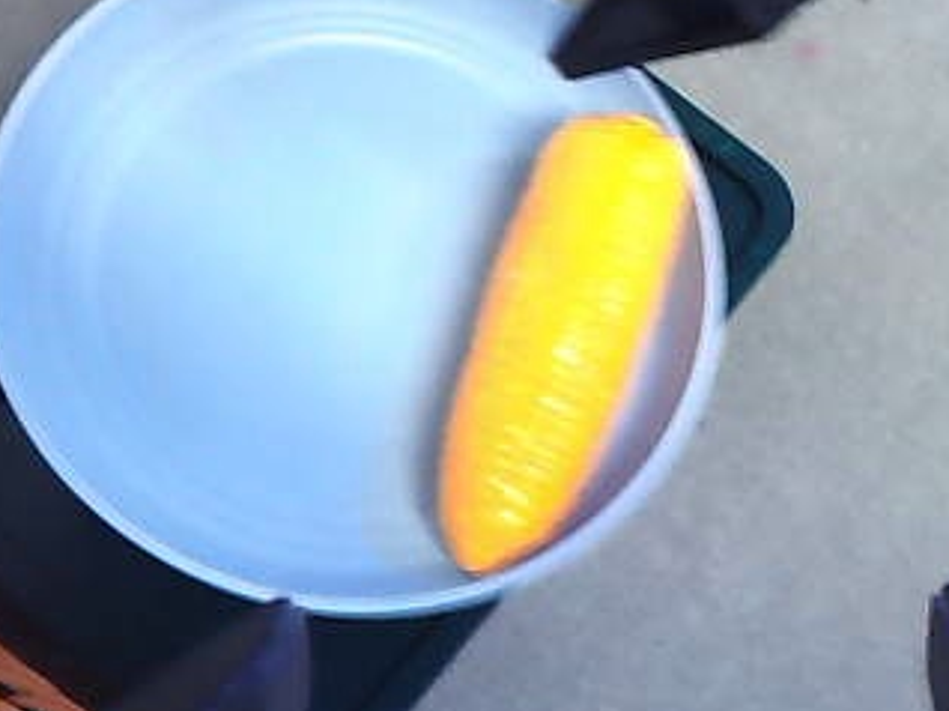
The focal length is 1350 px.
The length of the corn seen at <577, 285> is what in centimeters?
15 centimetres
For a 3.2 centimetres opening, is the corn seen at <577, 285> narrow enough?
no
